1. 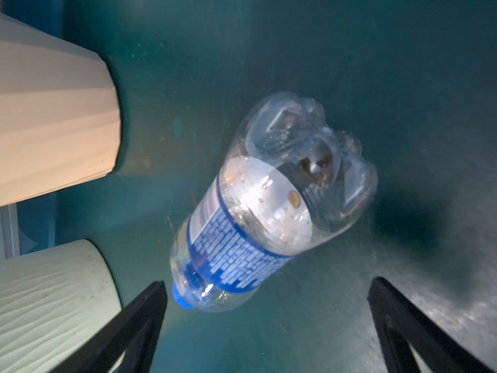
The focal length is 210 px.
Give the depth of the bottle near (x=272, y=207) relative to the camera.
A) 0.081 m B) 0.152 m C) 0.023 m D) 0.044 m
A
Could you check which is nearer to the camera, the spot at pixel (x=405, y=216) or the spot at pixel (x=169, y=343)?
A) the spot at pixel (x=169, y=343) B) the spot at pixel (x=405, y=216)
B
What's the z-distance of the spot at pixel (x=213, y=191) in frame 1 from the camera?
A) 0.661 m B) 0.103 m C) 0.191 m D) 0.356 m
B
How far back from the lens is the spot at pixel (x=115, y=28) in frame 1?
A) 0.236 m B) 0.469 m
A
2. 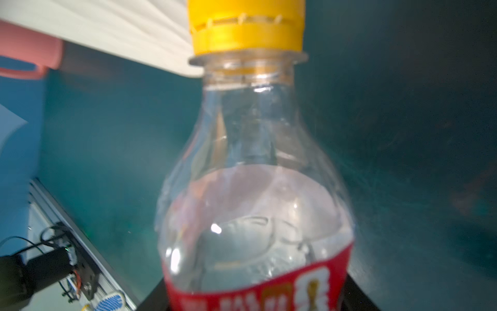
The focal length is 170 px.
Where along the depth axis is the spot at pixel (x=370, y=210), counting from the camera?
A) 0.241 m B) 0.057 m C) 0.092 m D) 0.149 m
D
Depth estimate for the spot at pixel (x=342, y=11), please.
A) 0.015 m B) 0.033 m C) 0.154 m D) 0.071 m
C
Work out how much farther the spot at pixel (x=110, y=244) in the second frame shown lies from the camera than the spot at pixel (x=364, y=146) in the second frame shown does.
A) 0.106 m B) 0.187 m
B
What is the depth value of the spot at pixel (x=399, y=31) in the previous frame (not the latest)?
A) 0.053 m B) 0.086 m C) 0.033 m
B
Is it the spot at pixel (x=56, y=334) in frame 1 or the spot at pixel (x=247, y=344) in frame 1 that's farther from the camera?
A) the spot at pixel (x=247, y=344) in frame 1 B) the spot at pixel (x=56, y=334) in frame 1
B
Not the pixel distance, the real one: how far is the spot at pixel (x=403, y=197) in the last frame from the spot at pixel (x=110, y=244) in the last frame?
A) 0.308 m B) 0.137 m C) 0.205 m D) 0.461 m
D
